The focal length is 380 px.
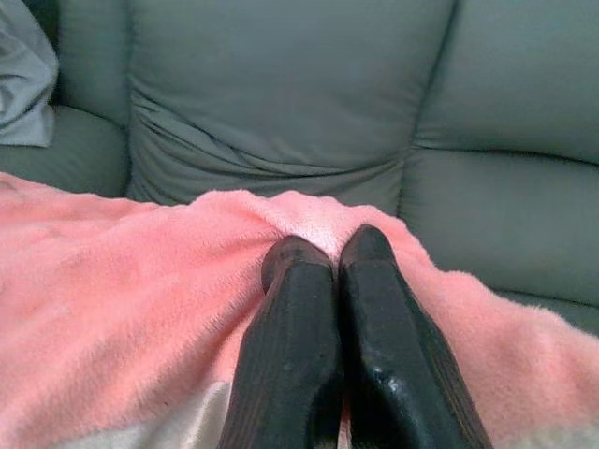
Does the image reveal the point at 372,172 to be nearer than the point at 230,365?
No

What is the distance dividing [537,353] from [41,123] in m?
0.715

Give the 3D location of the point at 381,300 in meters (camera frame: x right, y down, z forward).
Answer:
(0.014, 0.014, 0.065)

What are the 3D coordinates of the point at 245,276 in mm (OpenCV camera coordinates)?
(-15, 15, 102)

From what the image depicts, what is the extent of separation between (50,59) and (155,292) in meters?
0.769

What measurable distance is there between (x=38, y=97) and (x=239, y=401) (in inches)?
28.65

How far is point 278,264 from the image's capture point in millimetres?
83

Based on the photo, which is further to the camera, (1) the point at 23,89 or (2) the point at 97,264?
(1) the point at 23,89

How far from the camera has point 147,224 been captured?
12.7 cm

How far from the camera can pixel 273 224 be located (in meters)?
0.114

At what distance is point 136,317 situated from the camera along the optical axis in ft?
0.302

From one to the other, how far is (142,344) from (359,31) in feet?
1.899

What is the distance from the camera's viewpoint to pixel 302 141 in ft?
2.028

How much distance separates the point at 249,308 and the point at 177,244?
0.036 m

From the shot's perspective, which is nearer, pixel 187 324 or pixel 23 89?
pixel 187 324

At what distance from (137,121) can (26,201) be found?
0.567 meters

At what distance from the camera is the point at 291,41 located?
557mm

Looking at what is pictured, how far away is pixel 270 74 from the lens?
57.5 centimetres

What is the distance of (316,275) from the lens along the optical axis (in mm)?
71

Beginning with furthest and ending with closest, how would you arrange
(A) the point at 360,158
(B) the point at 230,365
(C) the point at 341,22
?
(A) the point at 360,158 > (C) the point at 341,22 > (B) the point at 230,365

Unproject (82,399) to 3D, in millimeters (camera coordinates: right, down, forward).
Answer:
(-44, 37, 77)

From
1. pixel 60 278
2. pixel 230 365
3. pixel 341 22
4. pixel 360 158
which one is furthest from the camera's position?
pixel 360 158

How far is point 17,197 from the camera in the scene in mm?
155
